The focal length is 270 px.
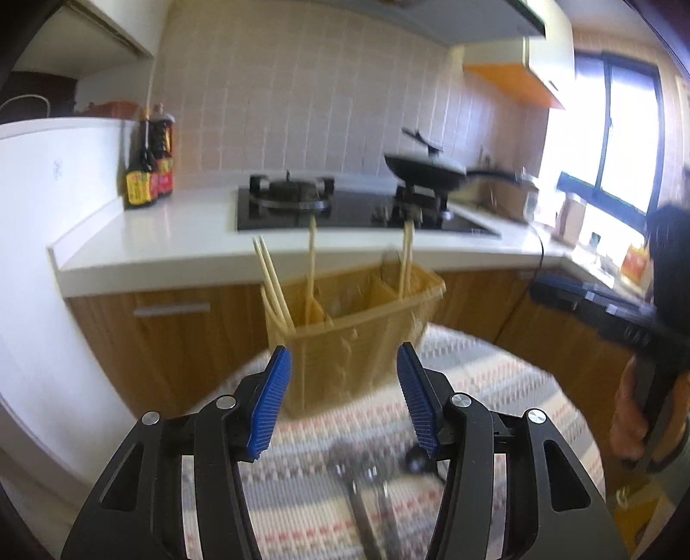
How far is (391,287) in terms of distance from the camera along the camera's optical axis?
0.308 m

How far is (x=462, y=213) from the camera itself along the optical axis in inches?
35.12

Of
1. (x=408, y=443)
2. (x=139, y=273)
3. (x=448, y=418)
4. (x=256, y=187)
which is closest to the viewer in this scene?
(x=448, y=418)

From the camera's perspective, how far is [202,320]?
0.396 metres

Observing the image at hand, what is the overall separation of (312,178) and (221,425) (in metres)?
0.959

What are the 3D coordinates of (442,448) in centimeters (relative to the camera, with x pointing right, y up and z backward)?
(2.8, -4.6, -6.2)

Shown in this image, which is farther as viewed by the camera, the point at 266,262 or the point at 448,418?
the point at 266,262

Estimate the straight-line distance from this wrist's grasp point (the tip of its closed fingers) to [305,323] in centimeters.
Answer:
13.9

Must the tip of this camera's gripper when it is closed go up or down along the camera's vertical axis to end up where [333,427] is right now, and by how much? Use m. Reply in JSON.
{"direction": "down", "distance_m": 0.124}

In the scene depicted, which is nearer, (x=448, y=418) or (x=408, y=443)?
(x=448, y=418)

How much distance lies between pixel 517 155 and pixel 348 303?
60.34 inches

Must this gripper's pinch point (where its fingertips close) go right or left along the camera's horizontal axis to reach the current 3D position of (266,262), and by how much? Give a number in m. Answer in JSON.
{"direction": "left", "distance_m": 0.072}

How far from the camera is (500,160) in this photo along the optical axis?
1172mm

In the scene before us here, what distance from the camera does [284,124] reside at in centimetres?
77.1

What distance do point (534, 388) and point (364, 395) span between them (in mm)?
288

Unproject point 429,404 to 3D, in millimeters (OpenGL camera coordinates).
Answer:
(27, -37, -76)

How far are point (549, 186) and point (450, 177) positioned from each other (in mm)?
1069

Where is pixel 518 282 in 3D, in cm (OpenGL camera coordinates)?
(56.2, 1.3, -73.3)

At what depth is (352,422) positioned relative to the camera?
0.276 metres

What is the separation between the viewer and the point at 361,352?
0.815 ft

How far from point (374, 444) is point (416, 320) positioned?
0.146 metres

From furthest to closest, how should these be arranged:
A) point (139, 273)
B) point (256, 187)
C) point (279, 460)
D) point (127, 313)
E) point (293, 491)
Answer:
1. point (256, 187)
2. point (127, 313)
3. point (139, 273)
4. point (279, 460)
5. point (293, 491)

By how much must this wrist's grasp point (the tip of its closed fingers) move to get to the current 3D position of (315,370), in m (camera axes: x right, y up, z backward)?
(-0.027, -0.041, -0.101)

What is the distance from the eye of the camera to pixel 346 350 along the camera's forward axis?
0.768 ft

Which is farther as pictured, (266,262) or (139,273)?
(139,273)

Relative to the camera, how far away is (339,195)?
2.550 ft

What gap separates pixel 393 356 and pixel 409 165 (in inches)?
23.45
